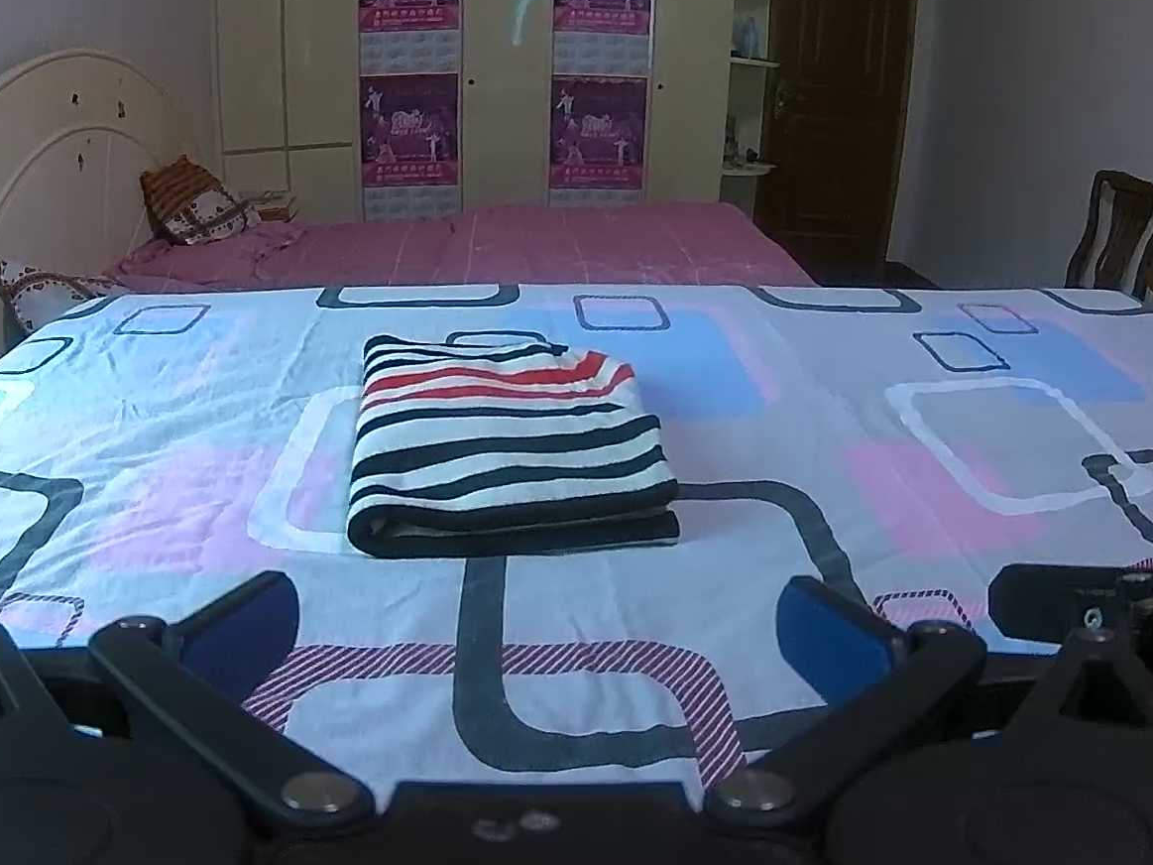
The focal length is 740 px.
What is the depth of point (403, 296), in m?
0.904
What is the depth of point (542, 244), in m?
1.930
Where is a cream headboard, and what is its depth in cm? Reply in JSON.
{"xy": [24, 178], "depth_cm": 125.0}
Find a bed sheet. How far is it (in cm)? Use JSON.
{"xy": [955, 444], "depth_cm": 60.4}
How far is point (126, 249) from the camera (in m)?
1.773
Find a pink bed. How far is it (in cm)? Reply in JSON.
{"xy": [538, 236], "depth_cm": 198.4}
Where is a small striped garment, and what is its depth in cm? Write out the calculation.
Location: (509, 451)
Opposite edges: (352, 445), (661, 441)
Apparent span = √((661 − 352)² + (445 − 441)²) = 309 px
Actual span ≈ 21.7 cm
Distance from the camera = focal length × actual span / apparent span = 740 × 21.7 / 309 = 52.0 cm
